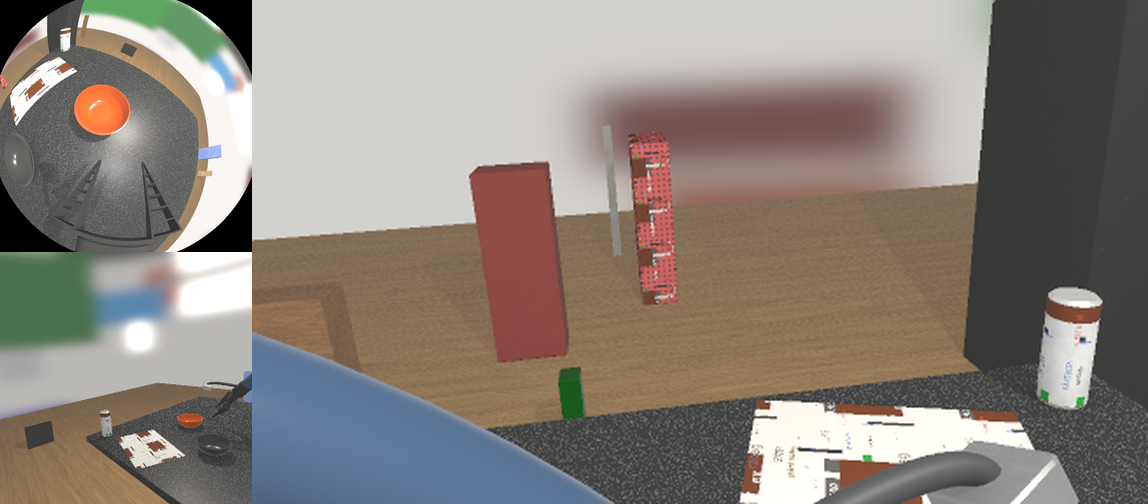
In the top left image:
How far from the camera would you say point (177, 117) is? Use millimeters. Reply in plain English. In camera coordinates, point (177, 117) has a depth of 369 mm.
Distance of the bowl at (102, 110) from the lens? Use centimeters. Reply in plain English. The bowl at (102, 110) is at a depth of 22.6 cm.
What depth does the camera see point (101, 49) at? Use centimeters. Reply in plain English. The camera sees point (101, 49) at a depth of 147.3 cm.
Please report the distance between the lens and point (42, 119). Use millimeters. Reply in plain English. In this image, the depth of point (42, 119) is roughly 152 mm.
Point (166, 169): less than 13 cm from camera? No
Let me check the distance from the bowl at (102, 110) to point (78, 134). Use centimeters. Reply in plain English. The real-world distance between the bowl at (102, 110) and point (78, 134) is approximately 9.2 cm.
